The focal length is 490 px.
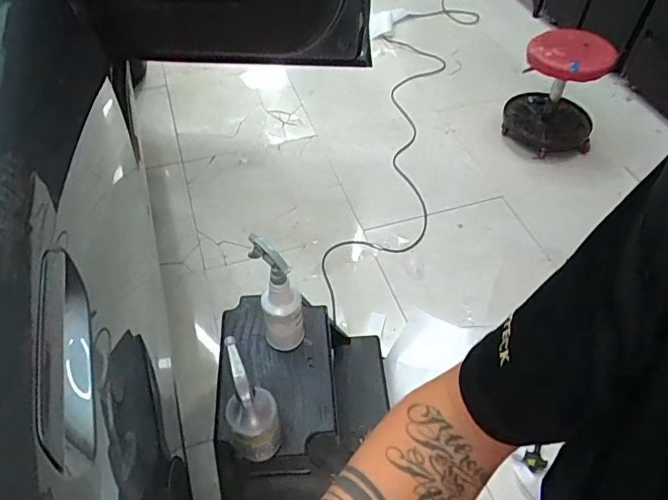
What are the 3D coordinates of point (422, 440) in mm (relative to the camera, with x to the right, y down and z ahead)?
(57, 123, 317)

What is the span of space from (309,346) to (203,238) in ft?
3.218

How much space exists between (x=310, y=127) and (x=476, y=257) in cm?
104.5

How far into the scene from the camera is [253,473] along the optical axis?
106.8 cm

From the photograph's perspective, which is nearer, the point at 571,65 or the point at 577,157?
the point at 571,65

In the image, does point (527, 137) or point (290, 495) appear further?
point (527, 137)

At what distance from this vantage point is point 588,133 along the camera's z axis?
2382mm

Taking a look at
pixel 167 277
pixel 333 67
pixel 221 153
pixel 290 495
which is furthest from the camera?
pixel 221 153

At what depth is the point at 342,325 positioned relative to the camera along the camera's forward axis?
71.95 inches

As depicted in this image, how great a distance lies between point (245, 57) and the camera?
2.090 meters

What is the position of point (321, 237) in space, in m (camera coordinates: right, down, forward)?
(-0.050, -0.052, 2.022)

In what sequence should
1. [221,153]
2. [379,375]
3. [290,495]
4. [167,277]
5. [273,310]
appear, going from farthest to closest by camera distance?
1. [221,153]
2. [167,277]
3. [379,375]
4. [290,495]
5. [273,310]

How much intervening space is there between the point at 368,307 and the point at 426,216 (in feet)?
1.535

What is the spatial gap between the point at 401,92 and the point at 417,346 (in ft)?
5.242

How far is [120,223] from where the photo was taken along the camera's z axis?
1.671 m

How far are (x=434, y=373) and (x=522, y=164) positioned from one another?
3.865 ft

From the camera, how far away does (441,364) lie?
1.640 meters

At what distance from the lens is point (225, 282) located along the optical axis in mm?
1914

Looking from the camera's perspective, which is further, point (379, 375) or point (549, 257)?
point (549, 257)

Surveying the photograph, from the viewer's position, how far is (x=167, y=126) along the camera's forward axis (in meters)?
2.427

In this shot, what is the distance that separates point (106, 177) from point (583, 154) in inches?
83.35

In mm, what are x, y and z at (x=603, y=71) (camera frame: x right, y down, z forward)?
(1106, -733, 2016)

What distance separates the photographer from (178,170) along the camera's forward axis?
2215mm
